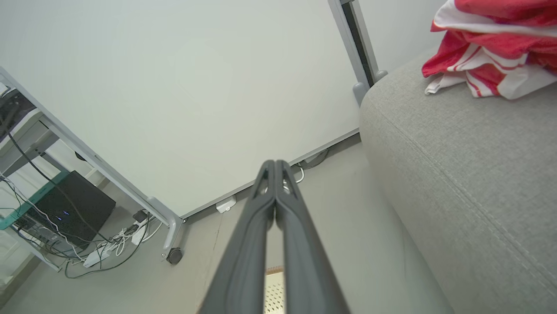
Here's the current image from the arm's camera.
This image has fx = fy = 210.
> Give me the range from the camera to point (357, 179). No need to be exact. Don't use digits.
Seventy-four centimetres
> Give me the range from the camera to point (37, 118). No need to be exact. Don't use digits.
Seventy-seven centimetres
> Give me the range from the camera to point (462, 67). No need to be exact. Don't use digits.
Twenty-five centimetres
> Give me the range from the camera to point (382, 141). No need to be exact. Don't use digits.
Thirty-six centimetres
